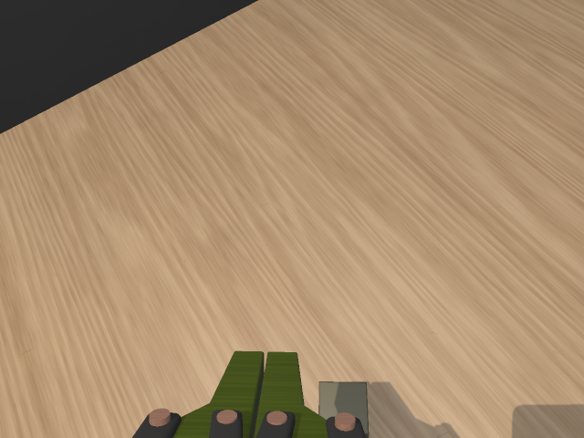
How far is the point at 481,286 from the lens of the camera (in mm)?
296

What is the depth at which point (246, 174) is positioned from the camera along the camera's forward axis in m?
0.368

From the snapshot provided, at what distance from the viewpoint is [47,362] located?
30.8 cm

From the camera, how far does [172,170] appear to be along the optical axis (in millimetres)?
381

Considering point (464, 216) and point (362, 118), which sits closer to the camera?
point (464, 216)

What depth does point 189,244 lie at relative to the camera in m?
0.342

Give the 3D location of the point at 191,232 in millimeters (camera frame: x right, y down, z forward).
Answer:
(-76, 10, 347)

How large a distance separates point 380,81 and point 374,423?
0.905 ft

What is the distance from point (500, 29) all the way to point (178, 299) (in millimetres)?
363

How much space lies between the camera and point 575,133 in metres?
0.347

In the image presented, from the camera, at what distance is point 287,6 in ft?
1.552

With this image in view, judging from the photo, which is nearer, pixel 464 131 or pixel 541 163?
pixel 541 163

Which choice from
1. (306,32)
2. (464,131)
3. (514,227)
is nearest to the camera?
(514,227)

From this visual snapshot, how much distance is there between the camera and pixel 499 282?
0.296 meters

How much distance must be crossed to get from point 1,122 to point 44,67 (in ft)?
0.292

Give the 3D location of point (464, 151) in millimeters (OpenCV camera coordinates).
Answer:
(132, -51, 352)

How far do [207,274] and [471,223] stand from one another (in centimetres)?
18.8
